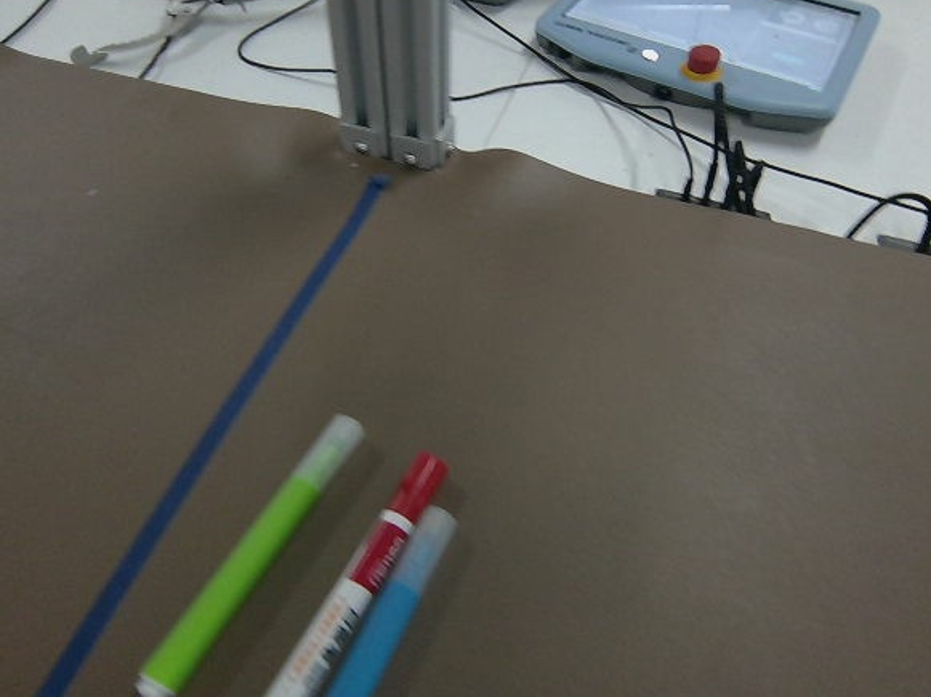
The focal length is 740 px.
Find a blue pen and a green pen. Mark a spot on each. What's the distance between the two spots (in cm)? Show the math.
Blue pen: pixel (375, 656), depth ~ 27.7 cm
Green pen: pixel (169, 668), depth ~ 27.1 cm
Gap in the image plane ~ 7.5 cm
Depth gap = 27.7 - 27.1 = 0.6 cm
Distance = sqrt(gap in the image plane**2 + depth gap**2) = sqrt(7.5**2 + 0.6**2) = 7.5 cm
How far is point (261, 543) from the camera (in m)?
0.30
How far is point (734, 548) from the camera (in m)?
0.31
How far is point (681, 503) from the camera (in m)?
0.32
